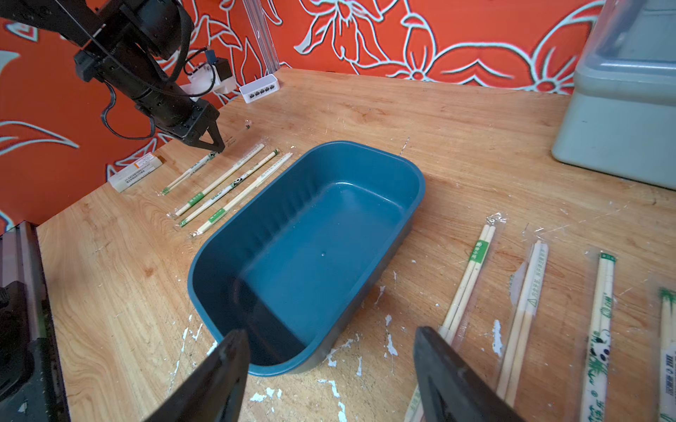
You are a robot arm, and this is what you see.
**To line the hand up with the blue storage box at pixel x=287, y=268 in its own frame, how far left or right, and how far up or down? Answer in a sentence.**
It's 2.1 inches left and 4.0 inches down in the gripper's frame.

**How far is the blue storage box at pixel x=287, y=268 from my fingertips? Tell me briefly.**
Estimated at 7.8 inches.

